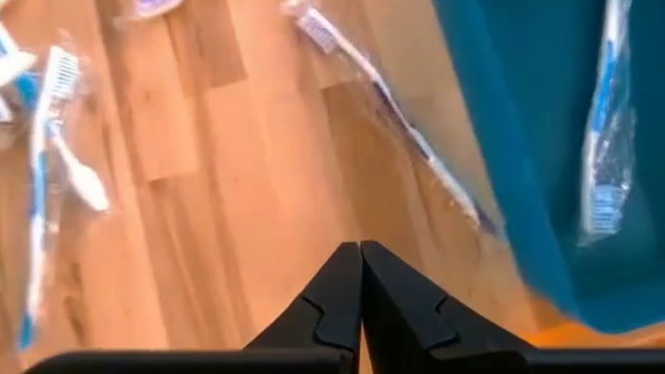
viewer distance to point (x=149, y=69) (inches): 10.9
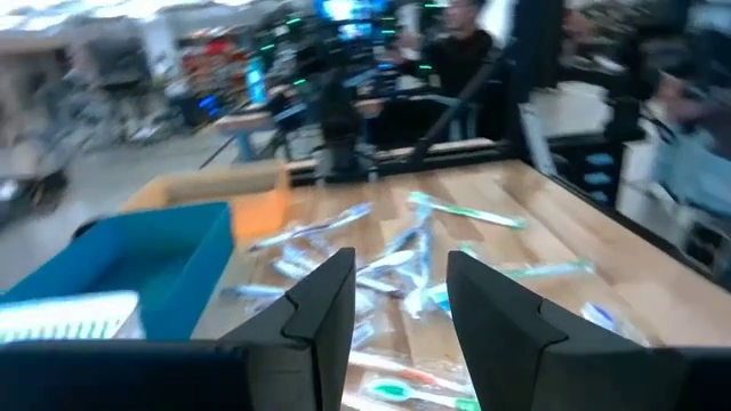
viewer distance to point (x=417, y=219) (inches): 22.2
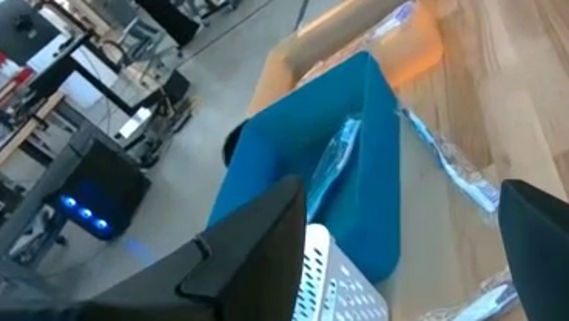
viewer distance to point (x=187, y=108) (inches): 179.1
